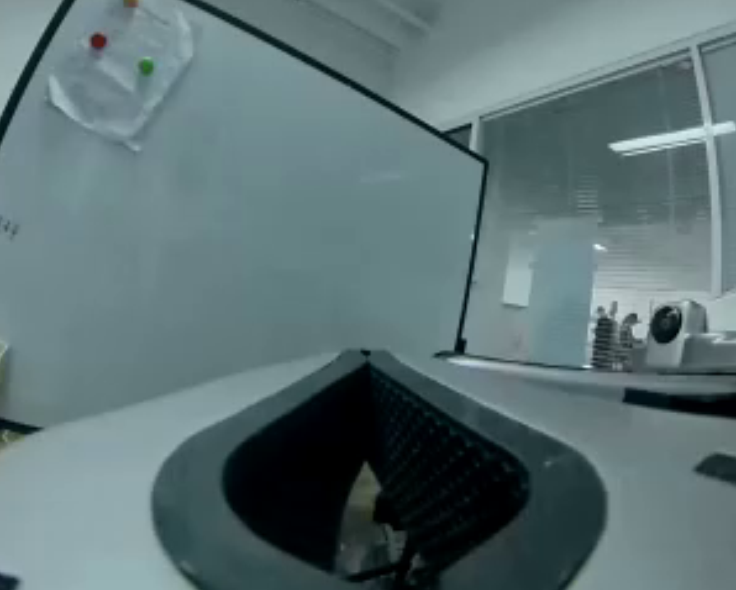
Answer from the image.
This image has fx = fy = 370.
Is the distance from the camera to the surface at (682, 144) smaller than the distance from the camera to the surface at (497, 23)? yes
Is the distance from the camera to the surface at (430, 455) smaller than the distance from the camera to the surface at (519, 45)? yes
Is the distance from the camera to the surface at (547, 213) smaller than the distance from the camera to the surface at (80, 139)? no
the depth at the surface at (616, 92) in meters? 1.31
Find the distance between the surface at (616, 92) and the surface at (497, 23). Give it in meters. 1.07
